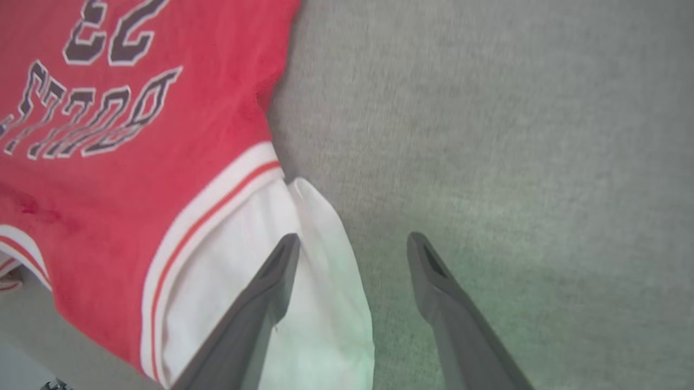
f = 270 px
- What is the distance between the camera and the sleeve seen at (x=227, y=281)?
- 4.5 inches
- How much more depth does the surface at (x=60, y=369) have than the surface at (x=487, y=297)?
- 2.2 inches
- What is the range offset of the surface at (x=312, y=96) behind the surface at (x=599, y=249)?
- 1.3 inches
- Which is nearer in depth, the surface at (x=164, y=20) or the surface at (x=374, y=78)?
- the surface at (x=374, y=78)
